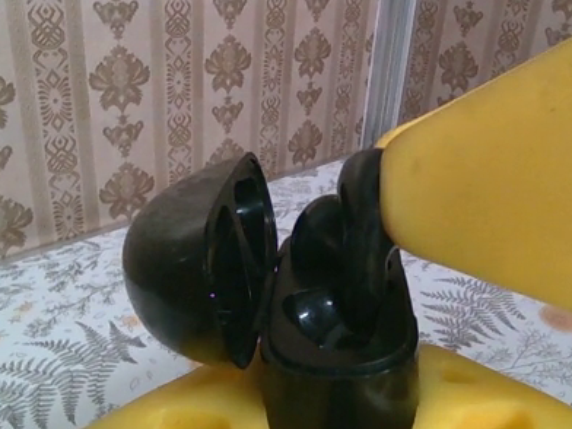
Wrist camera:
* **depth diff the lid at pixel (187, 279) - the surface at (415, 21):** -76 cm
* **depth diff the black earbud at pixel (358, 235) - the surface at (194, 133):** -64 cm
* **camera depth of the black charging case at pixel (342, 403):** 7 cm
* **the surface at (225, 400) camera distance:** 8 cm
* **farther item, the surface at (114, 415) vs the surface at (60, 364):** the surface at (60, 364)
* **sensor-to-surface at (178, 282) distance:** 7 cm
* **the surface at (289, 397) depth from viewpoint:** 7 cm
